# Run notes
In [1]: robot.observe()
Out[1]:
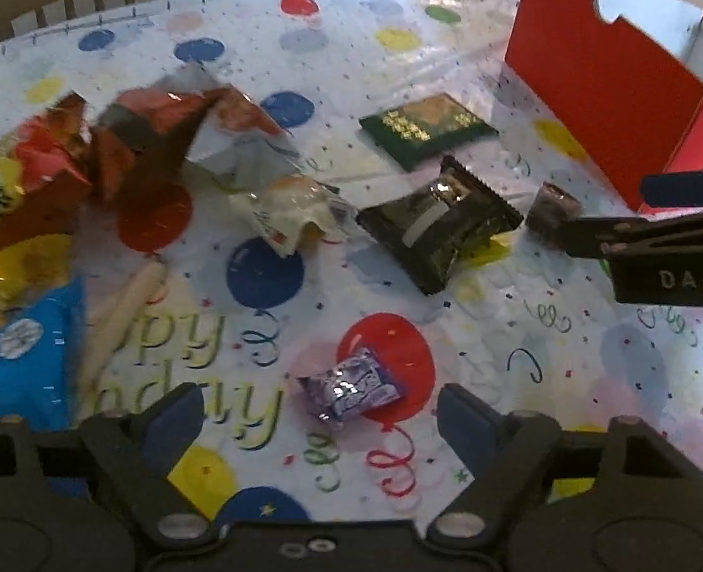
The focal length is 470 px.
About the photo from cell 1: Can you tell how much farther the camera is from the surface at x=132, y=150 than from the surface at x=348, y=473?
About 1.2 inches
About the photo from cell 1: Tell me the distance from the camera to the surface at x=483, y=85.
About 13.8 inches
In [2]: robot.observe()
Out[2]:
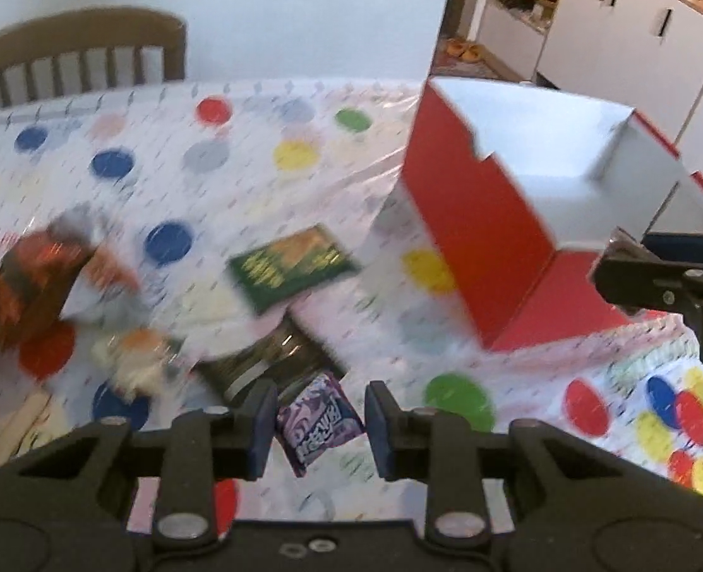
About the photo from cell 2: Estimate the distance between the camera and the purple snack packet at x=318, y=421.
About 5.7 inches
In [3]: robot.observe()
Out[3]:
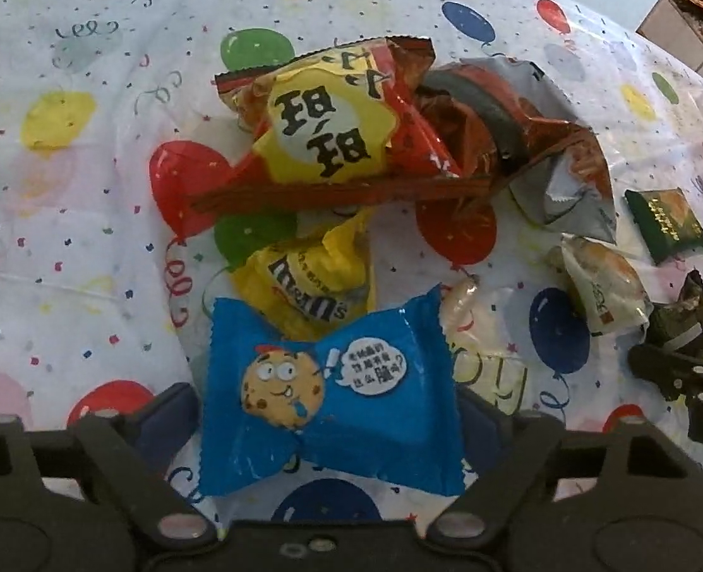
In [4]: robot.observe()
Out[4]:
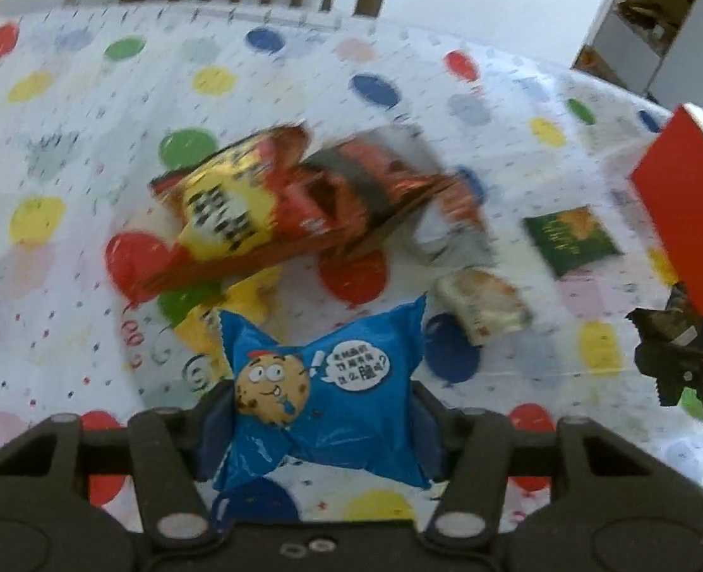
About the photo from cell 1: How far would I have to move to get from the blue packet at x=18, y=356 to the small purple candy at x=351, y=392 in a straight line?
About 5.1 inches
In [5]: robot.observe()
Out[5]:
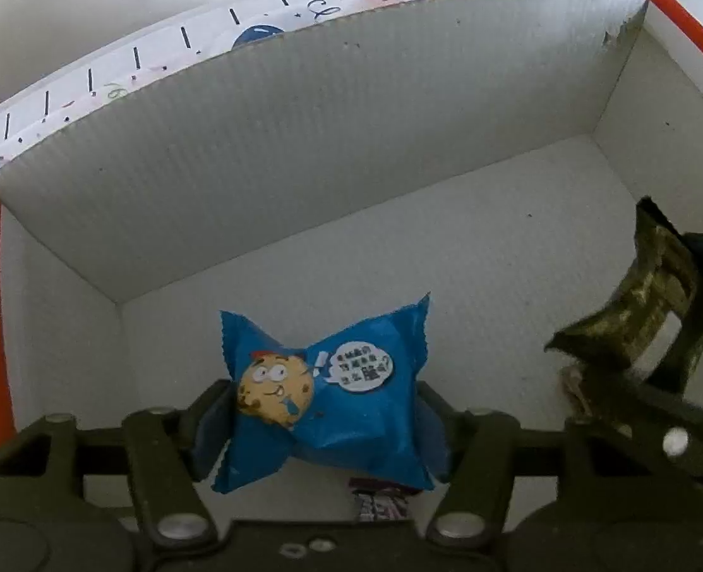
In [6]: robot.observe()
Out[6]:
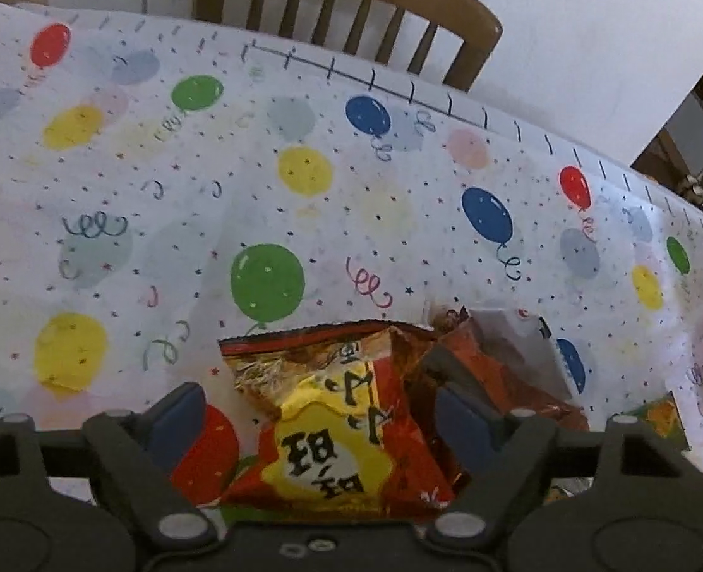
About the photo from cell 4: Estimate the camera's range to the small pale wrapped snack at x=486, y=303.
About 9.7 inches
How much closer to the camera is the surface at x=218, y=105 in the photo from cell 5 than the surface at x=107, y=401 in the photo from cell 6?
2.5 inches
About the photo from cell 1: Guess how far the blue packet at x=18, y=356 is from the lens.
About 5.6 inches
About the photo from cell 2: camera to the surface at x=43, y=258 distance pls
About 9.6 inches
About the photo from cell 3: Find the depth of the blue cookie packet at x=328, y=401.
About 5.3 inches
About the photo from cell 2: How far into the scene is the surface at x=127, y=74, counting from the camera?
About 28.5 inches
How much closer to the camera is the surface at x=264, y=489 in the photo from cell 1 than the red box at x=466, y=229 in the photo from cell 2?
6.7 inches
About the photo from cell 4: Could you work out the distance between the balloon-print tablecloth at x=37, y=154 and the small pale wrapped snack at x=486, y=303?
About 12.6 inches
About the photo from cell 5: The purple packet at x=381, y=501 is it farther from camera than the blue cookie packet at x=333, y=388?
Yes
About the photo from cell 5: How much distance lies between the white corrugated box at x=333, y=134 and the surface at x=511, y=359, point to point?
About 4.6 inches
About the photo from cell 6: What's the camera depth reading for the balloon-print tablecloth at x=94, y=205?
About 10.1 inches
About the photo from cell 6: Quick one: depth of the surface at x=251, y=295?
About 10.1 inches
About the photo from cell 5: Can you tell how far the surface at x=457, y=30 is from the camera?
About 5.7 inches
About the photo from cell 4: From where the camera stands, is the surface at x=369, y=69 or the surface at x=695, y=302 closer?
The surface at x=695, y=302
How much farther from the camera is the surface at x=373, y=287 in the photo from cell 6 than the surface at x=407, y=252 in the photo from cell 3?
3.0 inches
